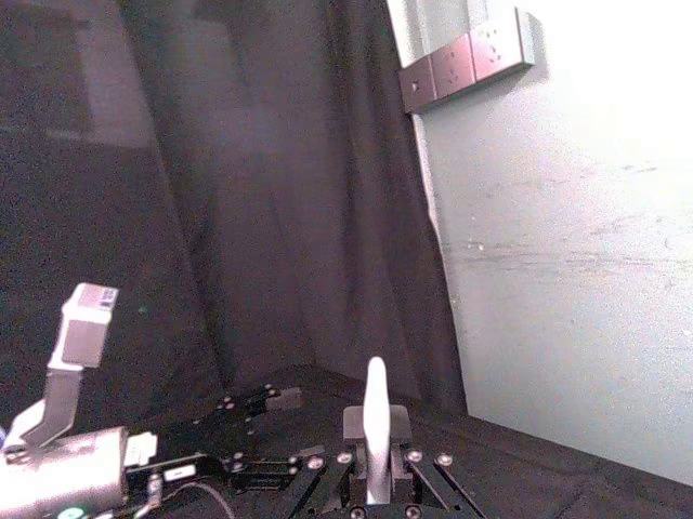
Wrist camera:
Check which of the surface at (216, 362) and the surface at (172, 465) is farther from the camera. The surface at (216, 362)
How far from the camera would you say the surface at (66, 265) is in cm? 67.0 centimeters
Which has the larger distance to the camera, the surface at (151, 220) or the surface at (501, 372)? The surface at (501, 372)
